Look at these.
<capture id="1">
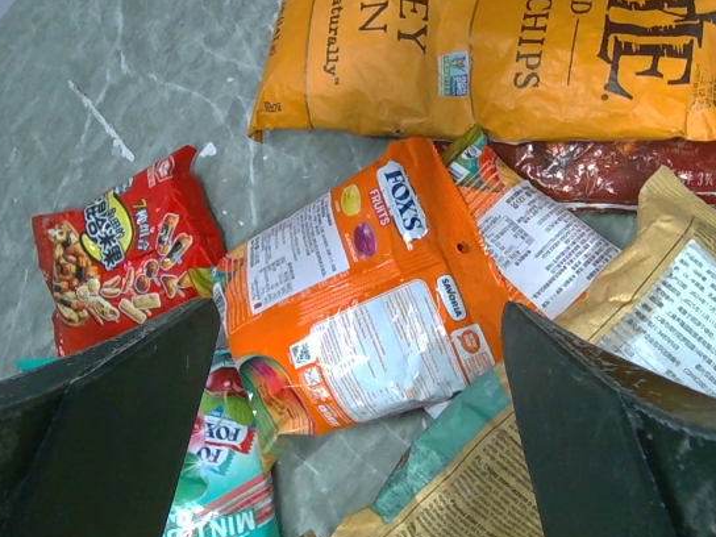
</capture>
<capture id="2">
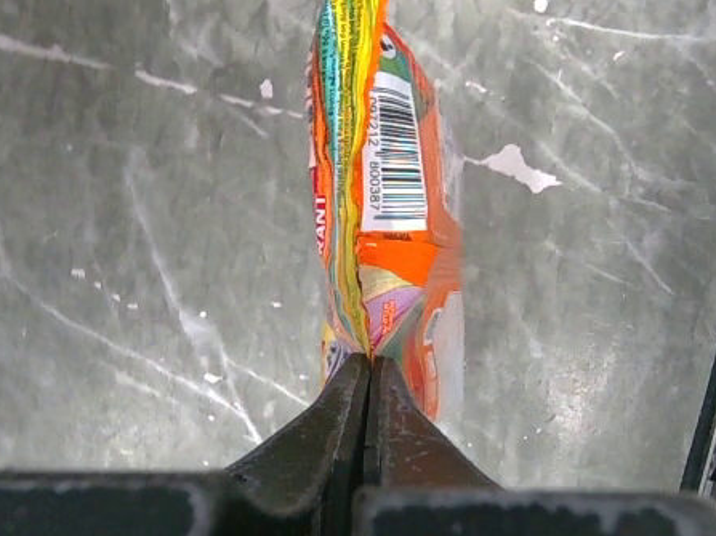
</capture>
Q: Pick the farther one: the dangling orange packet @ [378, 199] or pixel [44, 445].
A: Pixel [44, 445]
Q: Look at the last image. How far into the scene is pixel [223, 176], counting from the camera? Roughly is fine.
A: Approx. 31 centimeters
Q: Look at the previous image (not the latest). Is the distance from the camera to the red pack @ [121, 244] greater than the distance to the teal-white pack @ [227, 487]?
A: Yep
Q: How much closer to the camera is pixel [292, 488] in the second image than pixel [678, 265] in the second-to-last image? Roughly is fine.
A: 13 centimeters
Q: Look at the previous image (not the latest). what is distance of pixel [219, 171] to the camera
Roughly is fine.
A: Approx. 36 centimeters
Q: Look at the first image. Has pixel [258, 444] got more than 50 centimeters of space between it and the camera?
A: Nope
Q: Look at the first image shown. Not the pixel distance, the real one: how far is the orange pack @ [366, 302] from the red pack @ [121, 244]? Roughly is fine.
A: Approx. 18 centimeters
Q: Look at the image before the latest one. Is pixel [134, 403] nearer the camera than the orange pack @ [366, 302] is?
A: Yep
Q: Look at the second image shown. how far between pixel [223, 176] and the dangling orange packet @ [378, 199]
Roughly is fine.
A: Approx. 19 centimeters
